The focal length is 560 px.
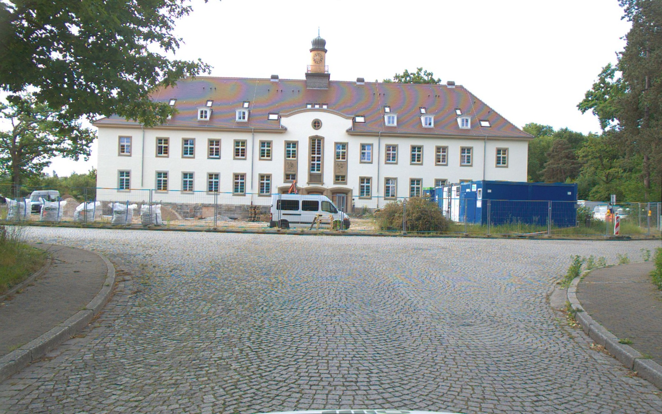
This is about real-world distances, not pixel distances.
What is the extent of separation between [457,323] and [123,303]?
5.05 metres

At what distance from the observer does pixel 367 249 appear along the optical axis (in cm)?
1904

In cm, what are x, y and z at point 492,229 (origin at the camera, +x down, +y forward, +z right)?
(147, 3323, 929)

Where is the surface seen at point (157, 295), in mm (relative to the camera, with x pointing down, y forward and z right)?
(1460, 9313, -2989)

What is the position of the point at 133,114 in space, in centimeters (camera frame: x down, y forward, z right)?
(-195, 1276, -465)

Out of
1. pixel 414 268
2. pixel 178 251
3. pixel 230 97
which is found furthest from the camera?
pixel 230 97

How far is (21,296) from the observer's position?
8.38 m

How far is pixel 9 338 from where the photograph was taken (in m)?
5.96

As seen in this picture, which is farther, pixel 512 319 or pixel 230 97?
pixel 230 97

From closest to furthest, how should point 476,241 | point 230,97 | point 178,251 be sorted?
point 178,251 → point 476,241 → point 230,97

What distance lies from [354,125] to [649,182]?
31.3 meters

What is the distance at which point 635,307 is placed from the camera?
8606 mm

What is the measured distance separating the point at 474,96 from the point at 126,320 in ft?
226

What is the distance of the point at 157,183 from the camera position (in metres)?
64.4

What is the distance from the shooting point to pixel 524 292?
10572 mm

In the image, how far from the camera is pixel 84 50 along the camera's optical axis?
1064cm

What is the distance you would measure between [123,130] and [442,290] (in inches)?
2393

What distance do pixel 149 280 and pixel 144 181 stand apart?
56.4 m

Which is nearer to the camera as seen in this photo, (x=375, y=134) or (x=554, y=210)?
(x=554, y=210)

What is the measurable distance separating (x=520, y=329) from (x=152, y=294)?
19.7 feet

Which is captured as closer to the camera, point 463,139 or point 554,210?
point 554,210

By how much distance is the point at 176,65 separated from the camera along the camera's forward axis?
11.5m

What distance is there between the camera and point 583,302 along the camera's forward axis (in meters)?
9.02
